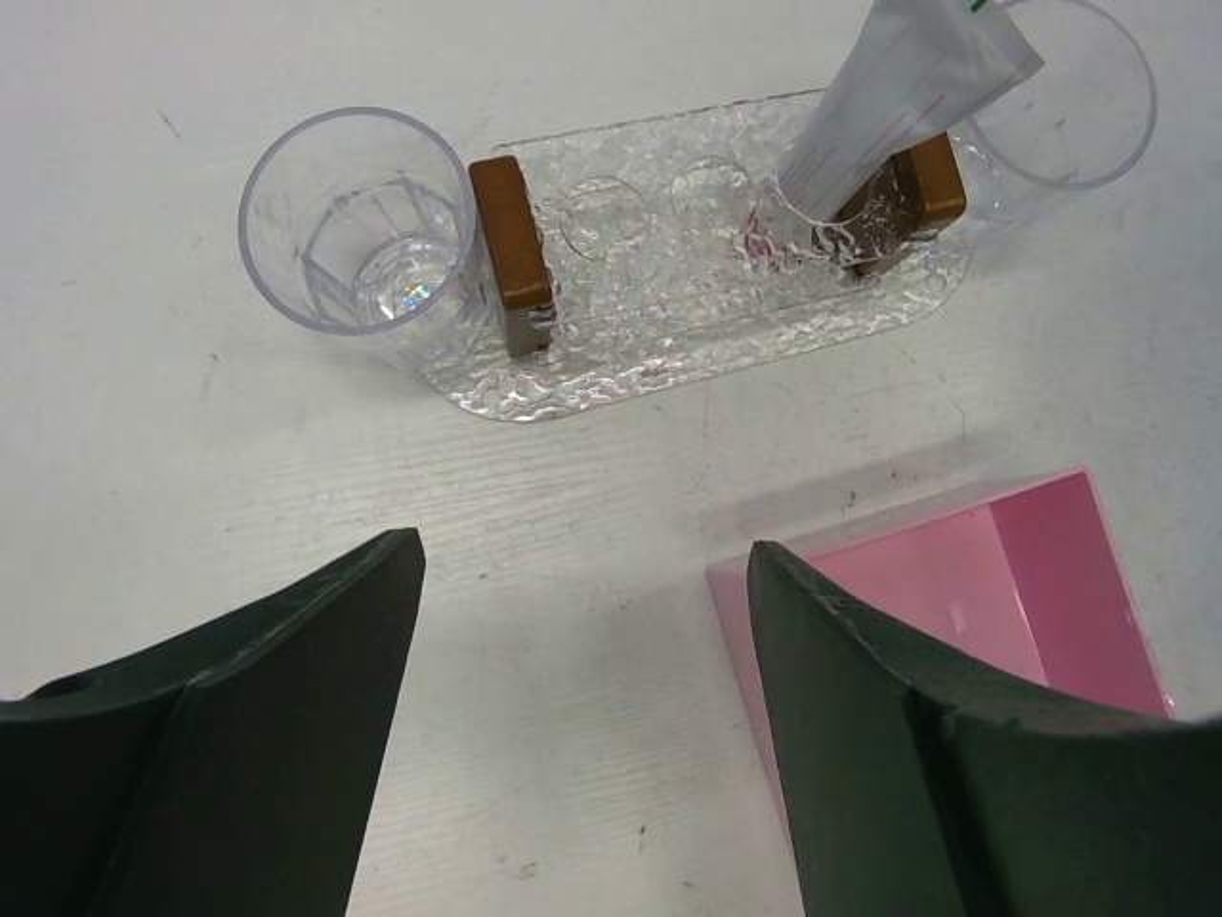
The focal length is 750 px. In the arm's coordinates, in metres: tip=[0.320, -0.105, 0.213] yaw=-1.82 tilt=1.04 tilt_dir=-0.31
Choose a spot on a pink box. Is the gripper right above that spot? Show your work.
Pink box: at (1012, 577)
Spot straight below the gripper: (554, 570)
Gap right in the picture ≈ 0.220 m
Gap up in the picture ≈ -0.001 m
Picture right, in the arm's axes = (cos(yaw), sin(yaw)) = (cos(-1.82), sin(-1.82)) = (-0.247, -0.969)
Picture up, in the arm's axes = (-sin(yaw), cos(yaw)) = (0.969, -0.247)
Move = gap right · picture right + gap up · picture up = 0.220 · (-0.247, -0.969) + (-0.001) · (0.969, -0.247) = (-0.055, -0.213) m
Target = tip + move = (0.320, -0.105) + (-0.055, -0.213) = (0.265, -0.318) m
Length of the move = √((-0.055)² + (-0.213)²) = 0.220 m
Lined up (within 0.02 m)? 0.220 ≥ 0.02, so no
